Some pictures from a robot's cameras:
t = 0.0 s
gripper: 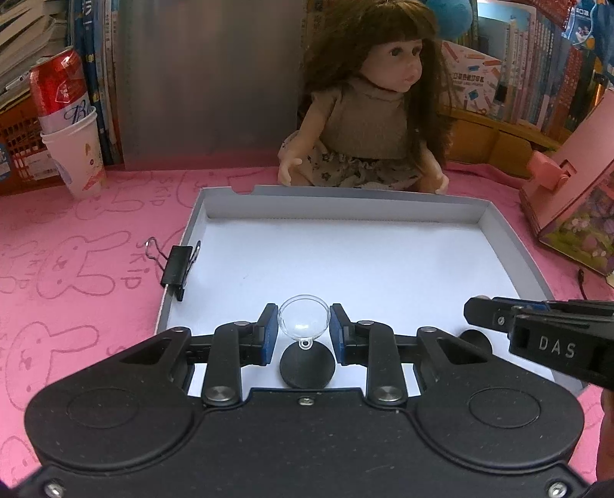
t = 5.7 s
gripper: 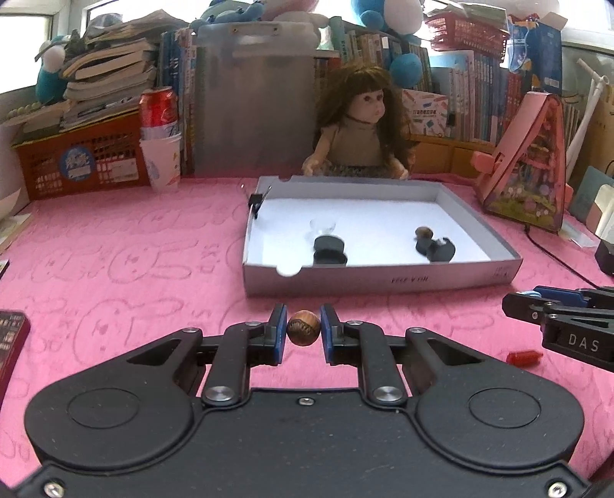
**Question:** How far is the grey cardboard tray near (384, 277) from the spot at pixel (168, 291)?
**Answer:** The direct distance between the grey cardboard tray near (384, 277) and the spot at pixel (168, 291) works out to 201 mm.

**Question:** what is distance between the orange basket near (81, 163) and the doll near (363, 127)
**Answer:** The distance separating the orange basket near (81, 163) and the doll near (363, 127) is roughly 571 mm.

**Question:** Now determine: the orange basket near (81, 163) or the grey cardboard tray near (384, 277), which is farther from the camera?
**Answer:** Of the orange basket near (81, 163) and the grey cardboard tray near (384, 277), the camera is farther from the orange basket.

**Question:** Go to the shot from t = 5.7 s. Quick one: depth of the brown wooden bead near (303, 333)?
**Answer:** The camera is separated from the brown wooden bead near (303, 333) by 129 mm.

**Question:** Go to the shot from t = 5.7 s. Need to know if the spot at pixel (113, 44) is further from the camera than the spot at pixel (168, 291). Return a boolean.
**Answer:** True

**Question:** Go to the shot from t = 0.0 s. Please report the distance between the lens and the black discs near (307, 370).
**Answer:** The distance between the camera and the black discs near (307, 370) comes out to 157 mm.

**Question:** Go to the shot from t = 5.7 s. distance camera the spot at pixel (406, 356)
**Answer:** The spot at pixel (406, 356) appears at a camera distance of 90 mm.

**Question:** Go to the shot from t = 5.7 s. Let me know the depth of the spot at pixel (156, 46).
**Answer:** The image puts the spot at pixel (156, 46) at a depth of 395 mm.

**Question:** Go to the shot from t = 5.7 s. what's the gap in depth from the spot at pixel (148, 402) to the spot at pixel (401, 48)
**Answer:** The offset in depth of the spot at pixel (401, 48) relative to the spot at pixel (148, 402) is 445 mm.

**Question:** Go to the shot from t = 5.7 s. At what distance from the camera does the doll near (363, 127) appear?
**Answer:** The image puts the doll near (363, 127) at a depth of 454 mm.

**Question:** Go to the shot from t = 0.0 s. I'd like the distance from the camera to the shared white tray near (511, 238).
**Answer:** The z-distance from the camera to the shared white tray near (511, 238) is 238 mm.

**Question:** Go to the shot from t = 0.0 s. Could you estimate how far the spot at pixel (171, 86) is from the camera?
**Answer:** Looking through the camera, the spot at pixel (171, 86) is about 282 mm away.

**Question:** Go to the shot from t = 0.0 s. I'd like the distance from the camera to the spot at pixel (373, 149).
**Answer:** Along the camera's viewing axis, the spot at pixel (373, 149) is 289 mm out.

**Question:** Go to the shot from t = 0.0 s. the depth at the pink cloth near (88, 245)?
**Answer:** The pink cloth near (88, 245) is at a depth of 220 mm.

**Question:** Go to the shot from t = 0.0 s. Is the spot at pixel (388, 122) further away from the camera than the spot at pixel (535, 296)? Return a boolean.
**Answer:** True

